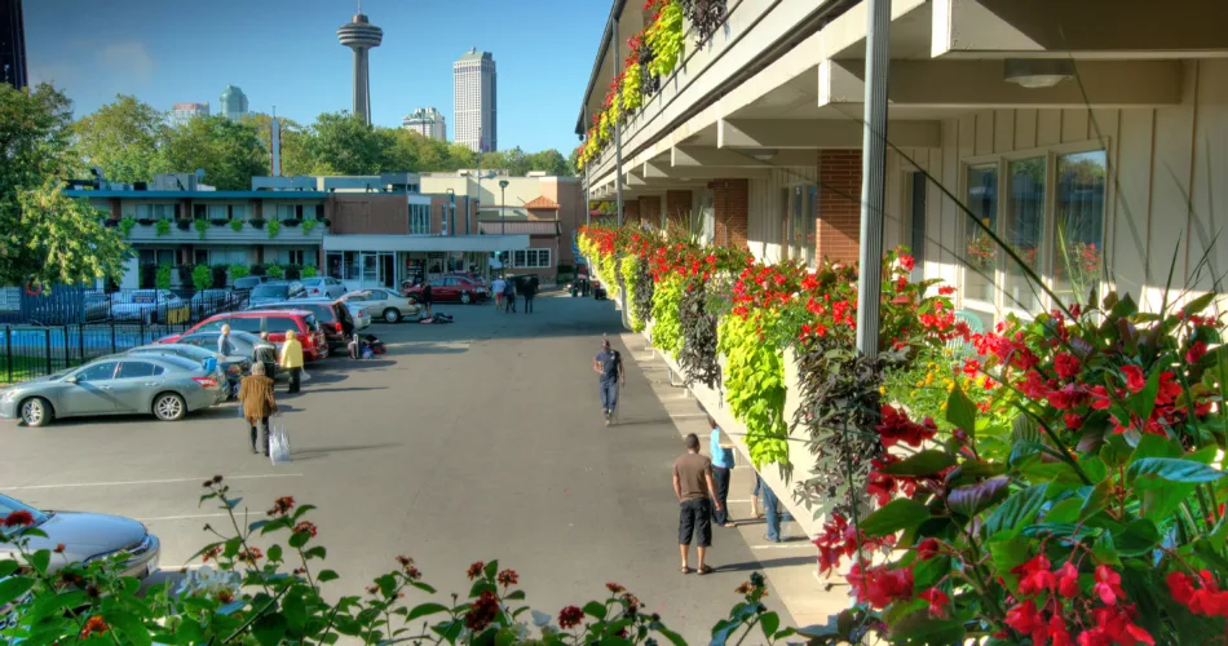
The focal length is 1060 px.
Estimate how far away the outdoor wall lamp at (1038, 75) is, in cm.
560.5
